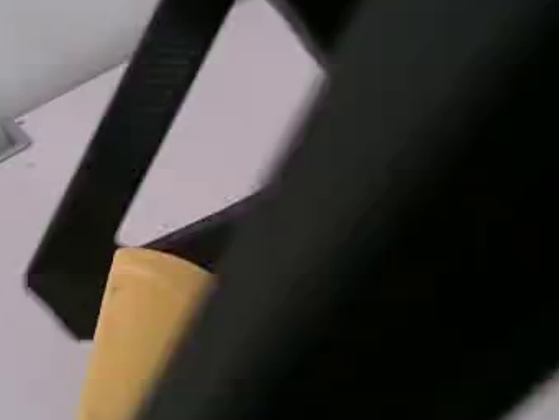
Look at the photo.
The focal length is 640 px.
- How much distance separates the camera from pixel (263, 17) (cm)? Roughly is fine.
- 47 centimetres
- how far apart pixel (135, 168) and pixel (86, 127)
Answer in cm. Roughly is fine.
- 31 centimetres
- How far is pixel (113, 209) from where the picture was taken (cm)? Roughly is fine.
- 10 centimetres
- How far away does pixel (135, 168) sit from the point where this was shot (cm)? Roughly is fine.
- 10 centimetres
- Find the real distance, not the image one, between pixel (245, 133) and pixel (263, 17). Answer in cm. Roughly is fine.
- 13 centimetres
- Would pixel (223, 187) be farther from the viewpoint than pixel (54, 297)? Return a boolean.
- true
